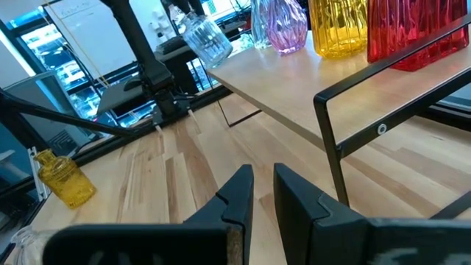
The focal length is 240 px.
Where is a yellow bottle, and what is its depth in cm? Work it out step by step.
Pixel: (62, 177)
Endpoints: (39, 153), (87, 200)
Span in pixels = sqrt((87 - 39)^2 + (200 - 153)^2) = 67 px
True span ≈ 13.2 cm
Depth = focal length * true span / span in pixels = 240 * 13.2 / 67 = 47.3 cm
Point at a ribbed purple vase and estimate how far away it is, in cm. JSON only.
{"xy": [287, 29], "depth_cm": 34.6}
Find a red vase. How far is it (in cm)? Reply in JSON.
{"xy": [402, 19], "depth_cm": 18.7}
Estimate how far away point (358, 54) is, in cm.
25.7
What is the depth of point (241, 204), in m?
0.07
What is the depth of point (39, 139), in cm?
64.0
